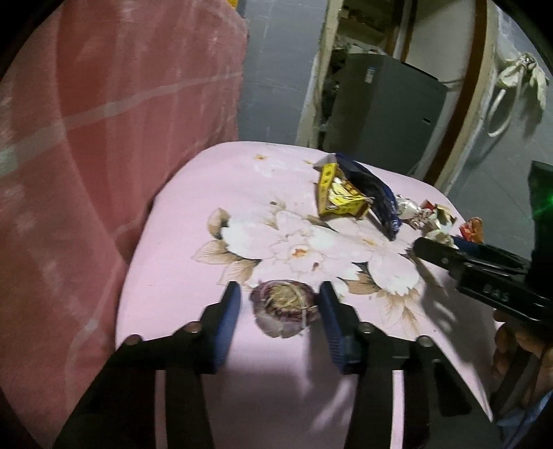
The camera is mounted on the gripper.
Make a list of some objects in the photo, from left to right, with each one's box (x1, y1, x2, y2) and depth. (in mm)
1. yellow snack wrapper: [317, 163, 372, 219]; 203 mm
2. gray refrigerator: [323, 54, 447, 175]; 862 mm
3. dark blue wrapper: [335, 153, 402, 241]; 191 mm
4. silver candy wrapper: [396, 195, 433, 230]; 218 mm

